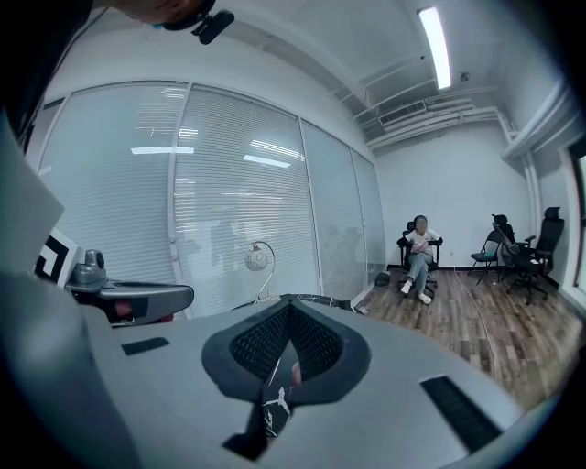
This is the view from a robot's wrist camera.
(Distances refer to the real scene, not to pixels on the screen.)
- how far is it the spot at pixel [370, 283] to the spot at pixel [309, 123]
- roughly 8.2 feet
- I want to know how far the spot at pixel [254, 225] is from the camera.
- roughly 3.0 feet
- Distance of the spot at pixel [370, 283] from the lens?
- roughly 6.7 feet
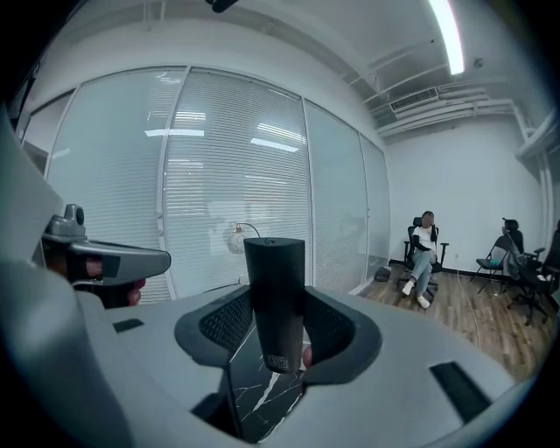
- how far is it the spot at pixel [357, 227] to the spot at pixel [376, 270]
- roughly 3.7 feet
- I want to know how far the spot at pixel [262, 191] is from the camera.
- roughly 3.0 feet
- Distance of the spot at pixel [341, 124] from the lens?
- roughly 4.6 feet
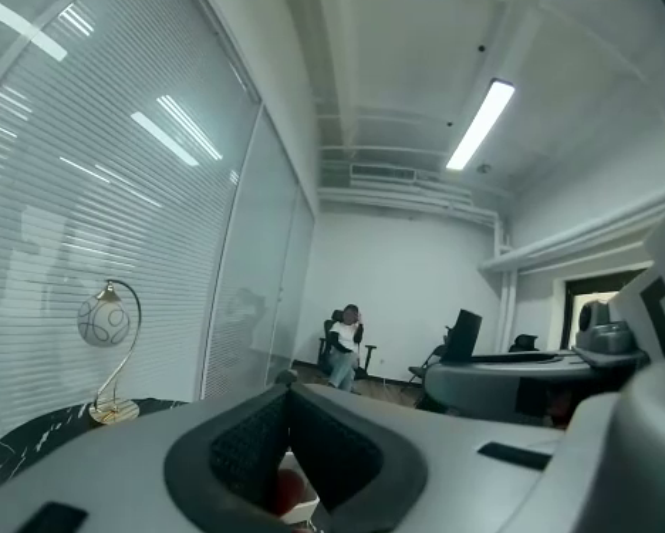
- how far is it the spot at pixel [301, 225] to the spot at pixel [93, 267]
- roughly 7.6 feet
- I want to know how far the spot at pixel [471, 266] is from the camera.
- roughly 10.8 feet
- Distance of the spot at pixel [300, 336] from the lens?
- roughly 10.2 feet
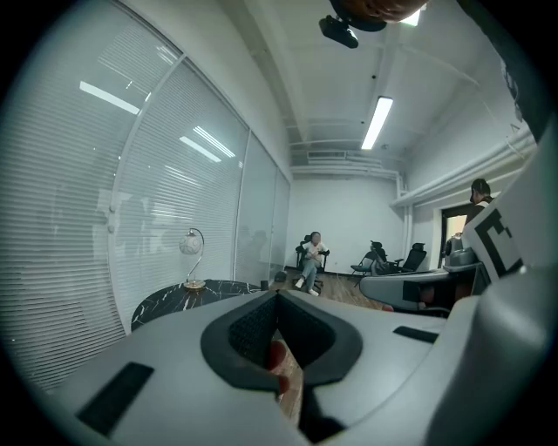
- how far is it the spot at pixel [280, 178] to the spot at pixel [371, 260]
- roughly 9.2 feet
- I want to know how far the spot at pixel [166, 146] is from the camera.
- roughly 2.0 feet
- Distance of the spot at pixel [312, 189] from the lens?
- roughly 11.4 feet
